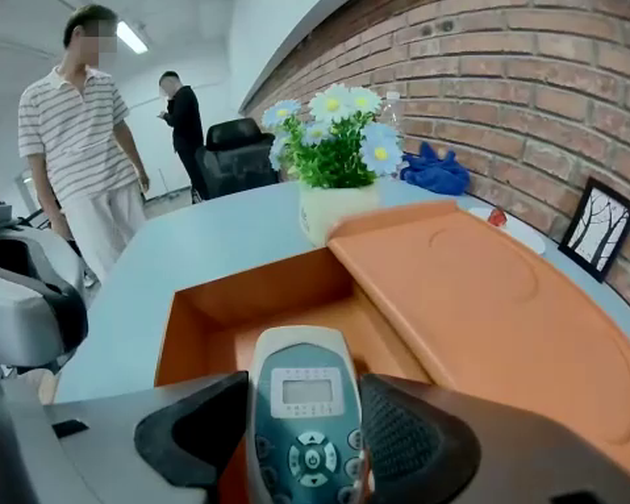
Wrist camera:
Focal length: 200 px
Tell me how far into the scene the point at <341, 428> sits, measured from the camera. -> Roughly 6.9 centimeters.
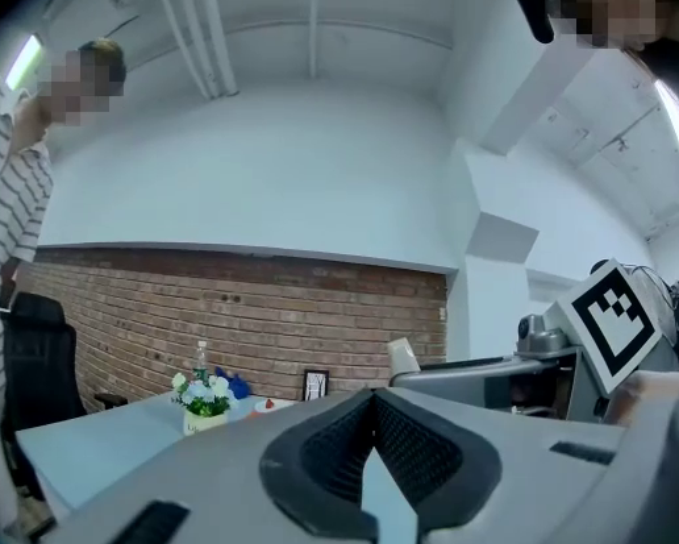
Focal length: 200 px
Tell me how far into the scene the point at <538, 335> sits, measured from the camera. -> Roughly 9.8 centimeters.
